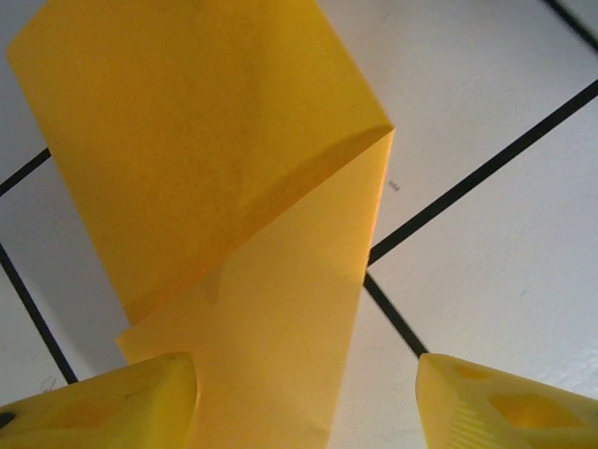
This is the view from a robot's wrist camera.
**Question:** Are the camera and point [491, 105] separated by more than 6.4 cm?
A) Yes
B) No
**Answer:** A)

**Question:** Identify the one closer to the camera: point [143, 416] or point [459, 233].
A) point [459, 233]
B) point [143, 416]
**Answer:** B)

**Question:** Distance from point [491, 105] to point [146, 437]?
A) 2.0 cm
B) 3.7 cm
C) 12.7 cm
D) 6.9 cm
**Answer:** C)

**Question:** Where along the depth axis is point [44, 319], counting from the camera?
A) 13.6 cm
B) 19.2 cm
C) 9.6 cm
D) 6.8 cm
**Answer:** A)

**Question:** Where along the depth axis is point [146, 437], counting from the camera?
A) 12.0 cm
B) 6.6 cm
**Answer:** B)

